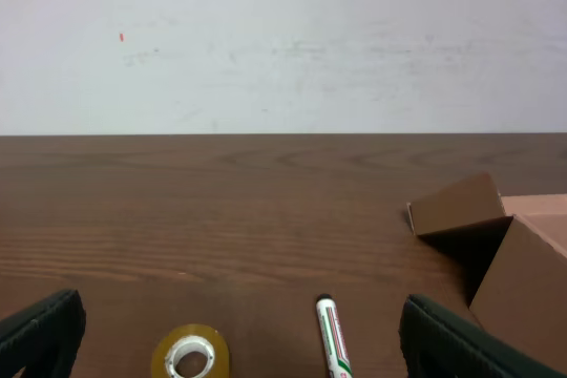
Q1. From the camera's view, can you rule out the tape at (192, 337) being to the left of the marker at (326, 306)?
A1. no

Q2. Which is nearer the right edge of the frame, the tape at (192, 337) or the marker at (326, 306)?
A2. the marker

